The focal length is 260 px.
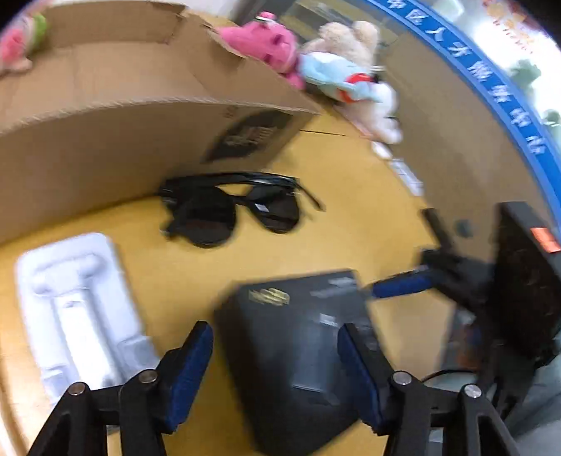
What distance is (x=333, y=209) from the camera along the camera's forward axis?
0.295 m

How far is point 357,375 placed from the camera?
0.269 feet

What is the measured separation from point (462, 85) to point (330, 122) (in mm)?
391

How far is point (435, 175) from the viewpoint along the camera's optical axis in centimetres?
59.0

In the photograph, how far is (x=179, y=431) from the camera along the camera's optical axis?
0.317 ft

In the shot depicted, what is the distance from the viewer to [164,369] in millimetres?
76

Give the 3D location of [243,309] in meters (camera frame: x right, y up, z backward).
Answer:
(-0.017, -0.039, -0.117)

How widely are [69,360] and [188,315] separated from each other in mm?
77

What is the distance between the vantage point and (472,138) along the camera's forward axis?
1.593 feet

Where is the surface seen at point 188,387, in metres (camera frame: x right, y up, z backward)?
(-0.034, -0.058, -0.076)

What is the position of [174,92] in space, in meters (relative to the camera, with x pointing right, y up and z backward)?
(-0.118, 0.159, -0.245)

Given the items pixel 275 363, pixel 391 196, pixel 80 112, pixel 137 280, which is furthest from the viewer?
pixel 391 196

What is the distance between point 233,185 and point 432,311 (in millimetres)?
316

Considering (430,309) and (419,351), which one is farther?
(430,309)

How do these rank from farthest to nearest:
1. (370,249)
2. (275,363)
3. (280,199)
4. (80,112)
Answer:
(370,249) → (280,199) → (275,363) → (80,112)

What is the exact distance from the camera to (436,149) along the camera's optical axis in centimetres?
56.5

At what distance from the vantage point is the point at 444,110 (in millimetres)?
512

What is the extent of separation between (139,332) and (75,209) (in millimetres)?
84

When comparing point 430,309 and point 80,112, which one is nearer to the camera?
point 80,112

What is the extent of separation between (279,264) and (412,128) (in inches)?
24.00

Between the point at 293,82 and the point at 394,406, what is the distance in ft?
1.779

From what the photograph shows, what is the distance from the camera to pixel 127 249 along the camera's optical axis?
5.42 inches
